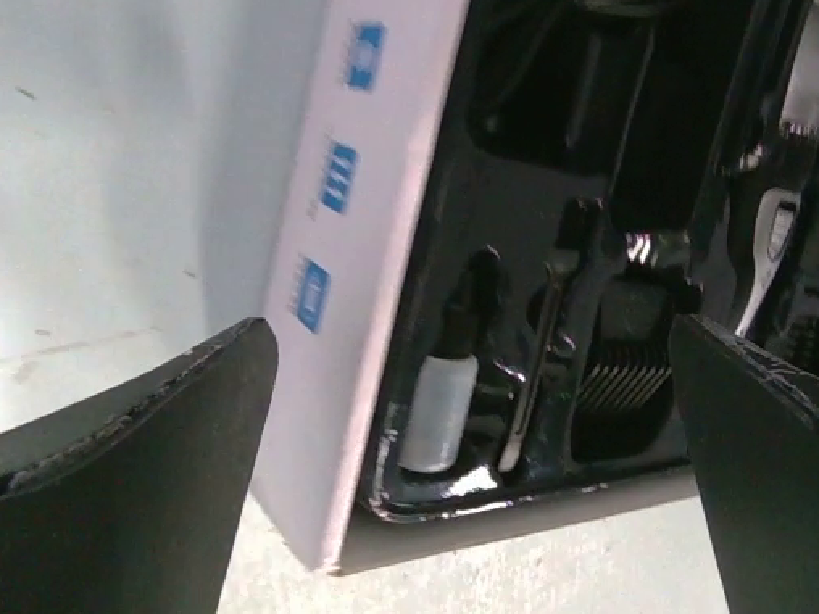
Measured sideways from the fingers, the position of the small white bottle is 0.6 cm left.
